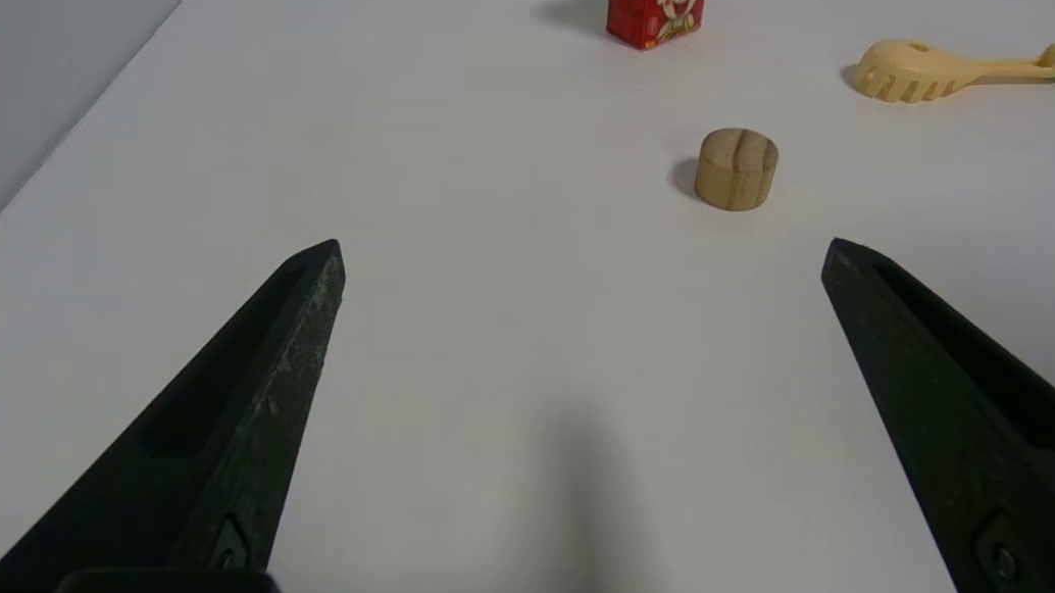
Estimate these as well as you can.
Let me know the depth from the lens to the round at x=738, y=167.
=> The distance between the lens and the round at x=738, y=167 is 0.263 m.
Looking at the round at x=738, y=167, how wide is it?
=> The width across the round at x=738, y=167 works out to 0.031 m.
